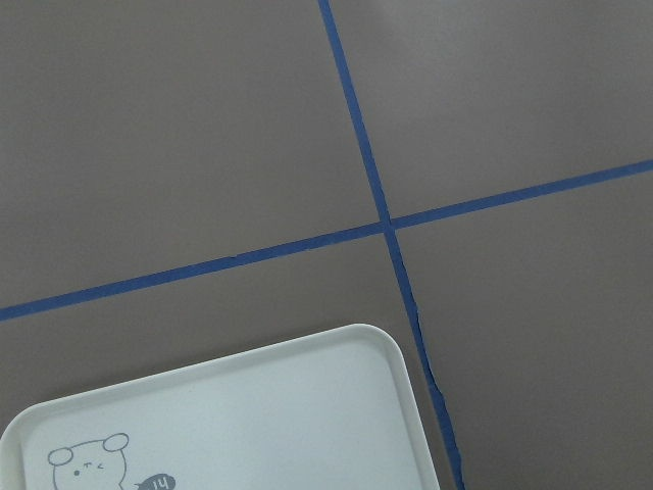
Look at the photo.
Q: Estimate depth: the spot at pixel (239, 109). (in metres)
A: 0.429 metres
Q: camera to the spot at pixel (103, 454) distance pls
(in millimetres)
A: 357 millimetres
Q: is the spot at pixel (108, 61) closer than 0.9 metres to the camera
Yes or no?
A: yes
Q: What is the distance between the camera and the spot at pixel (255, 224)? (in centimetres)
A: 40.5 centimetres
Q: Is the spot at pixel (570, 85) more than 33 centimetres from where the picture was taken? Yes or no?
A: yes
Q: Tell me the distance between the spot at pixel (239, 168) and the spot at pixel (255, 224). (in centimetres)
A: 5.3 centimetres
